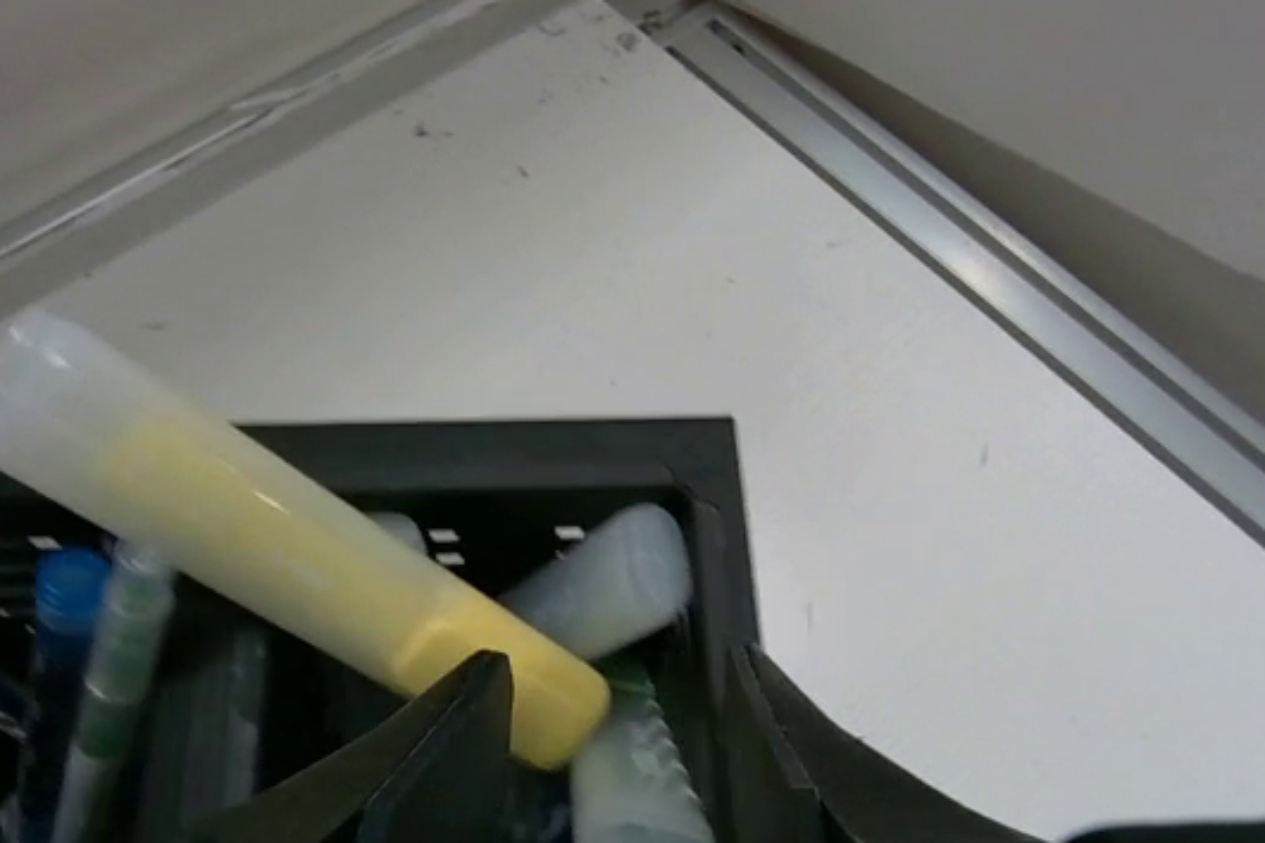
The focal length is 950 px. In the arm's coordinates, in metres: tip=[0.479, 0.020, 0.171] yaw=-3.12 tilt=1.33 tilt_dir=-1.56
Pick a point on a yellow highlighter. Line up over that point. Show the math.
Yellow highlighter: pixel (55, 408)
Spot straight below the gripper: (613, 721)
Error right in the picture ≈ -0.079 m
Error up in the picture ≈ 0.026 m
Picture right, in the arm's axes = (cos(yaw), sin(yaw)) = (cos(-3.12), sin(-3.12)) = (-1.000, -0.022)
Picture up, in the arm's axes = (-sin(yaw), cos(yaw)) = (0.022, -1.000)
Move = error right * picture right + error up * picture up = -0.079 * (-1.000, -0.022) + 0.026 * (0.022, -1.000) = (0.080, -0.024) m
New position = tip + move = (0.479, 0.020) + (0.080, -0.024) = (0.559, -0.004) m
Length of the move = sqrt(0.080^2 + (-0.024)^2) = 0.084 m
Already lined up (within 0.02 m)? 0.084 >= 0.02, so no
